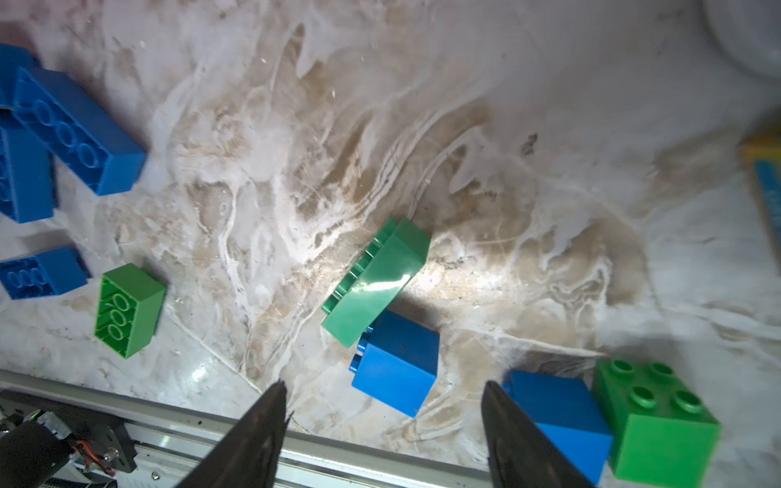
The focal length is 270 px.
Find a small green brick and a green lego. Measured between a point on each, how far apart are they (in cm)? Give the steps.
Small green brick: pixel (131, 293), depth ≈ 18.8 cm
Green lego: pixel (391, 260), depth ≈ 12.3 cm
Difference in the image plane ≈ 18.0 cm
Depth difference = 18.8 - 12.3 = 6.5 cm
Straight-line distance = √(difference in the image plane² + depth difference²) = √(18.0² + 6.5²) = 19.1 cm
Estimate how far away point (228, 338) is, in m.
0.211
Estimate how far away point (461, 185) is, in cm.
13.5
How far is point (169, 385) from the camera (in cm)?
25.0
